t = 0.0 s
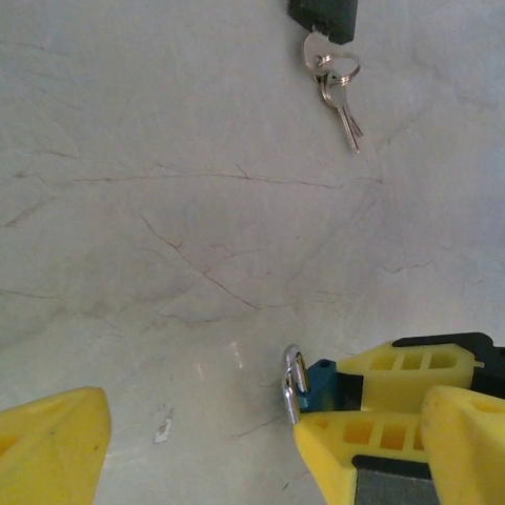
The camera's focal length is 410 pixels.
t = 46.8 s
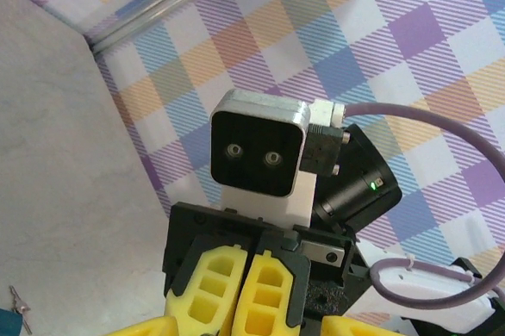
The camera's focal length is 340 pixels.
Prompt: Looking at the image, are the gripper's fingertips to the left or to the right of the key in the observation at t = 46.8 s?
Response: right

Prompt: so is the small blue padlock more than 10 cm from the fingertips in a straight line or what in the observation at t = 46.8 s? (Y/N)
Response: Y

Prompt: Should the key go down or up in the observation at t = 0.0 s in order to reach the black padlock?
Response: up

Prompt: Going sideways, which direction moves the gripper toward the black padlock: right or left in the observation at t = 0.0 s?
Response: right

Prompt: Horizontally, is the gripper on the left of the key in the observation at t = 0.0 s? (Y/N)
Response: Y

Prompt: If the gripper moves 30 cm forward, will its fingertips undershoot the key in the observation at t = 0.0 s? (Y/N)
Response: N

